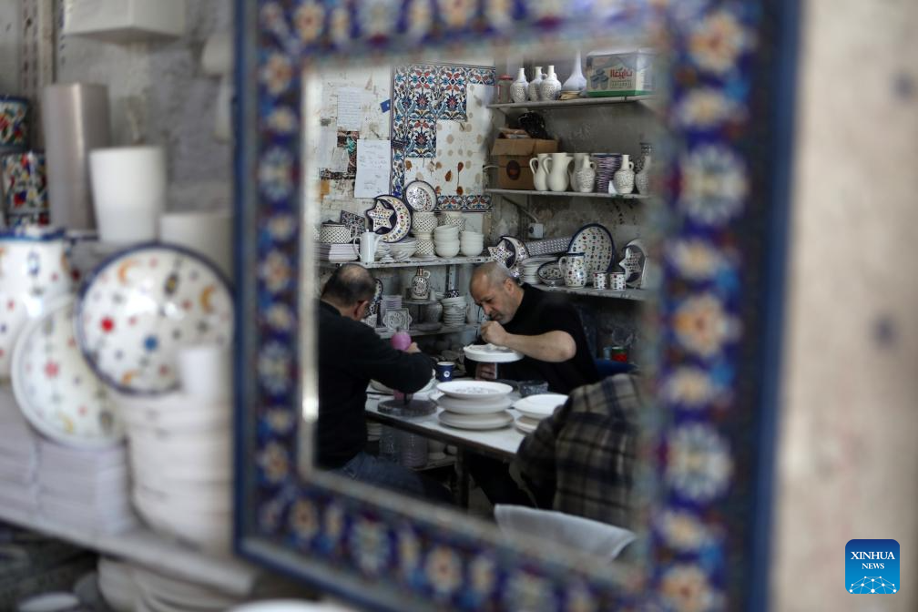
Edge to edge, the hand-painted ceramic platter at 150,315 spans 0.26 metres.
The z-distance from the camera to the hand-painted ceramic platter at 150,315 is 2.32 metres.
